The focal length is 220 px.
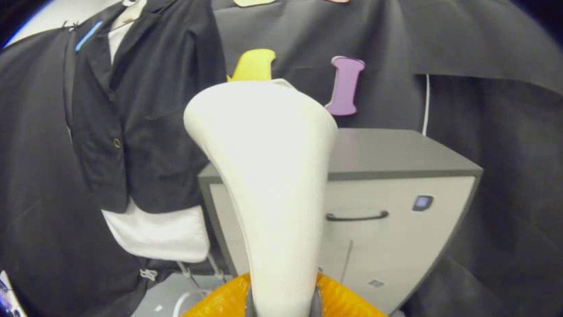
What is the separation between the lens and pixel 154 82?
1.257 feet

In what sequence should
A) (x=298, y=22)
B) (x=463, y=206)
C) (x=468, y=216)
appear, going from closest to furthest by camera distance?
1. (x=463, y=206)
2. (x=468, y=216)
3. (x=298, y=22)

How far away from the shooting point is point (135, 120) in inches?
15.38

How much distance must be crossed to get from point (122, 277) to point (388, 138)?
163.6 centimetres

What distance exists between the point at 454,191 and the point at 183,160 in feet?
1.78

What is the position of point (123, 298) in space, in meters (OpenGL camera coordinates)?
(-1.069, -0.988, -0.836)

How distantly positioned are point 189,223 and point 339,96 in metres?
0.77

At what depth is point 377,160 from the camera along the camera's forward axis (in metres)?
0.36

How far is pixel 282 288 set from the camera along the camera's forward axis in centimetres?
9.1

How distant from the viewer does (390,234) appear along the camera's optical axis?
362 mm

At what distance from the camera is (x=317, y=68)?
0.82 metres

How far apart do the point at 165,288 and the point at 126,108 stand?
1412 mm

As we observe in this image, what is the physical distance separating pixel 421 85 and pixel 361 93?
0.915 feet

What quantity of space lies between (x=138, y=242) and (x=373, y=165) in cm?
60.7

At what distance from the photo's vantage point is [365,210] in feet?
1.13

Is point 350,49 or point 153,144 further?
point 350,49

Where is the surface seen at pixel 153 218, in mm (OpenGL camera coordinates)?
(-317, -158, -454)

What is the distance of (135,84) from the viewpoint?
375mm

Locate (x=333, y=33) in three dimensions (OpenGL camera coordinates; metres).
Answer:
(0.206, 0.605, -0.743)

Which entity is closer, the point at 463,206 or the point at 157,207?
the point at 463,206

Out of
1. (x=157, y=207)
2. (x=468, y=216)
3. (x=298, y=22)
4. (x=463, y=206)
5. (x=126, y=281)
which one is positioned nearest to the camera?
(x=463, y=206)

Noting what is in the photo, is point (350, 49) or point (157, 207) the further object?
point (350, 49)

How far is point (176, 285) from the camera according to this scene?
1120 millimetres
